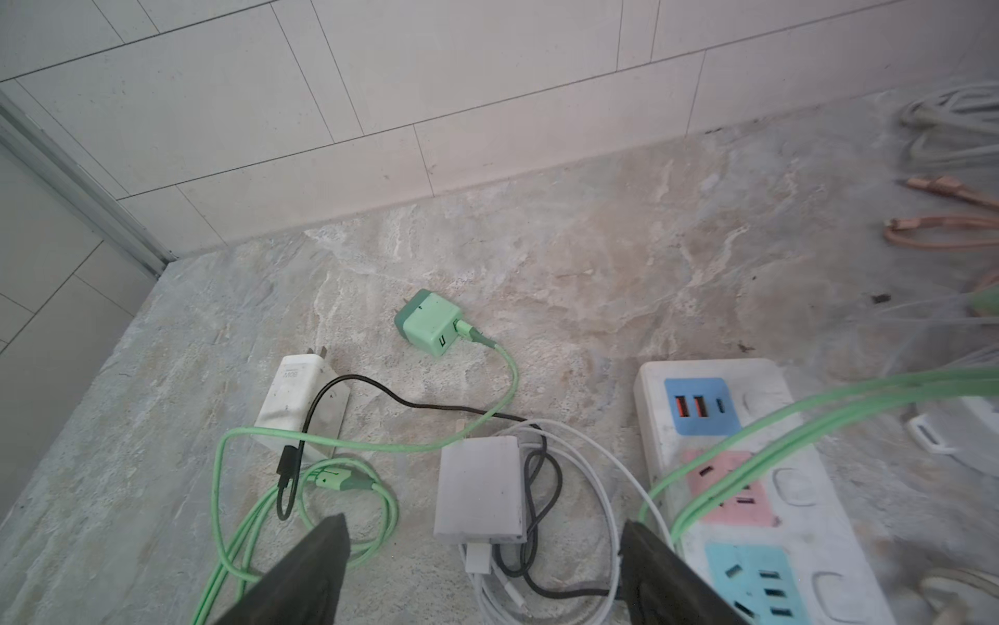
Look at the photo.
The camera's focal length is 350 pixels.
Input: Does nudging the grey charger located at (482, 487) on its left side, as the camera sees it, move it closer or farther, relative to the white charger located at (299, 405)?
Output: farther
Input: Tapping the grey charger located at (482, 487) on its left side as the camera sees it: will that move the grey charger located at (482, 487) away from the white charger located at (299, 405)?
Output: yes
